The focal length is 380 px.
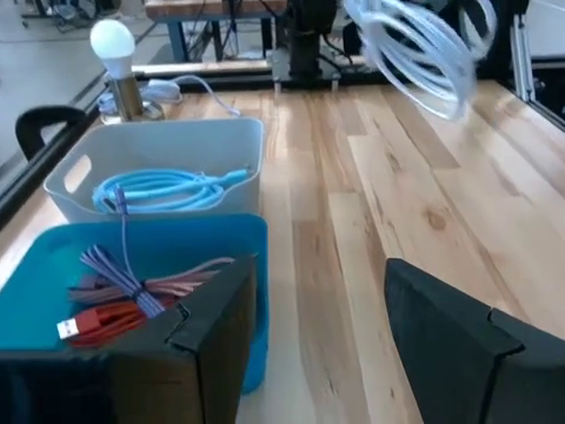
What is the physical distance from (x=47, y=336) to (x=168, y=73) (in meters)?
0.654

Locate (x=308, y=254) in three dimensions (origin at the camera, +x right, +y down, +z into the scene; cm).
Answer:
(2.7, 4.3, 38.6)

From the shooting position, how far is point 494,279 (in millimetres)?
347

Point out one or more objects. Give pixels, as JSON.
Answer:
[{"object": "white coil", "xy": [418, 47]}]

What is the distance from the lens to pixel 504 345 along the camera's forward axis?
60 mm

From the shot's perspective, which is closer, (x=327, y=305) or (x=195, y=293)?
(x=195, y=293)

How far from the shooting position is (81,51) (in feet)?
14.767

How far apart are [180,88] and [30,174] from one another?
1.125 feet

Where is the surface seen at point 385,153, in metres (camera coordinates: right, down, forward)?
(0.147, -0.083, 0.541)

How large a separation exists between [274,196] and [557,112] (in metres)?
0.693

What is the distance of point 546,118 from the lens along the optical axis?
607mm

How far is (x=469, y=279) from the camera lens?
0.349 m

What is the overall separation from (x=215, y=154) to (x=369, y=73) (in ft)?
1.406

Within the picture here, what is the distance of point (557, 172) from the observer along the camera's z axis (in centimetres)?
48.1

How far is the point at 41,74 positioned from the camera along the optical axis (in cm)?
391.7

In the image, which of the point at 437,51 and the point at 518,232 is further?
the point at 518,232

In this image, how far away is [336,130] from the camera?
23.91 inches

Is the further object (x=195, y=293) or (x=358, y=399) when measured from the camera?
(x=358, y=399)
